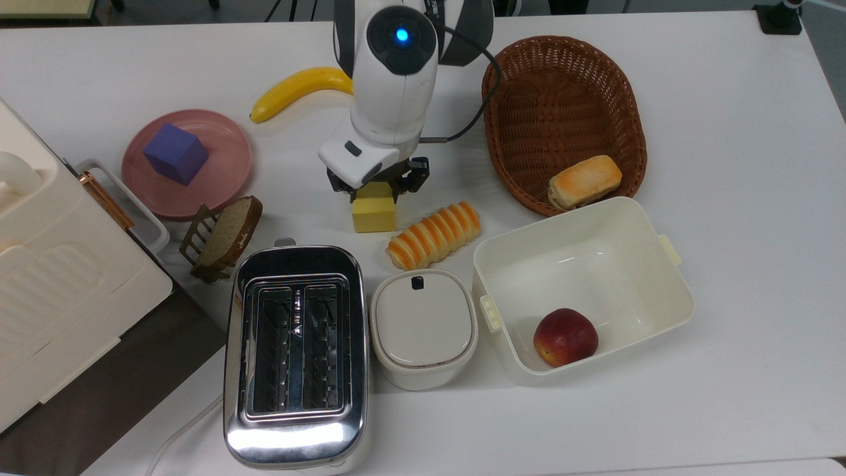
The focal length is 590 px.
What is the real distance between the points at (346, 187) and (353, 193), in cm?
1.6
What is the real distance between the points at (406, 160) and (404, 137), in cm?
8.6
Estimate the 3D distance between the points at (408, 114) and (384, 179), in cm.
15.7
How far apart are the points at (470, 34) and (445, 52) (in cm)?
3.4
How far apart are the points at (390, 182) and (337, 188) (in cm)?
7.9
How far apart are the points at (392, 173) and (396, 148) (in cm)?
7.7
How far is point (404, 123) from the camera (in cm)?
63.4
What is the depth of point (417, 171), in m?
0.814
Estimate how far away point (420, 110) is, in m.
0.622
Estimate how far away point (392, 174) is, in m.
0.752
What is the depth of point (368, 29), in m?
0.563
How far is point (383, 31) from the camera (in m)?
0.561
